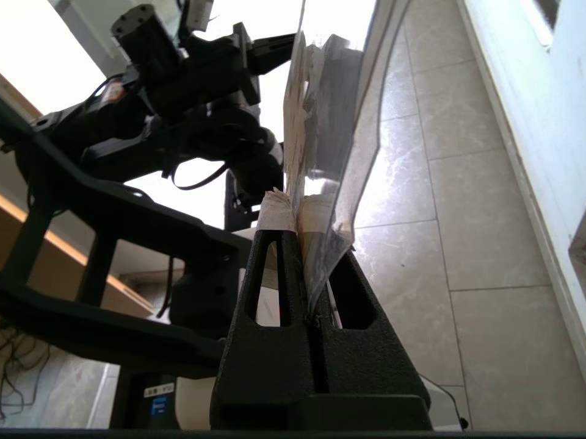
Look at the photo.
I want to know how far the point at (392, 78) is from the camera. -> 6.9 feet.
The point at (56, 393) is it farther from camera than the point at (461, 342)? True or false? -> True.
In this photo, does the point at (519, 416) lie less than 2 feet from the point the shot was taken from? True or false? -> False.
